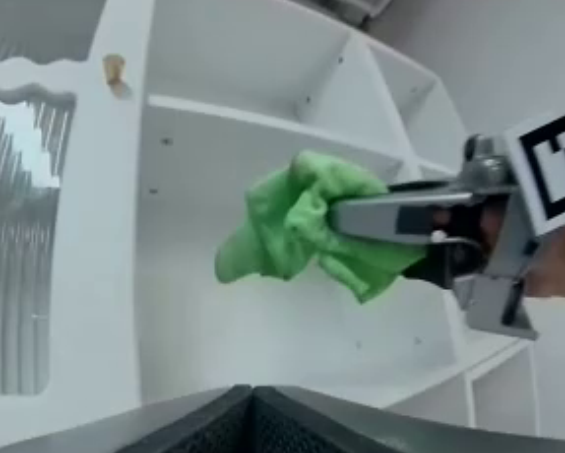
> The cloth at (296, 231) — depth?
About 224 mm from the camera.
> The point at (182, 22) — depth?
About 476 mm from the camera.
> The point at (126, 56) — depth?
About 256 mm from the camera.
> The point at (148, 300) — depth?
About 424 mm from the camera.
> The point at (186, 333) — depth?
About 435 mm from the camera.
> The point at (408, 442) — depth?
About 65 mm from the camera.
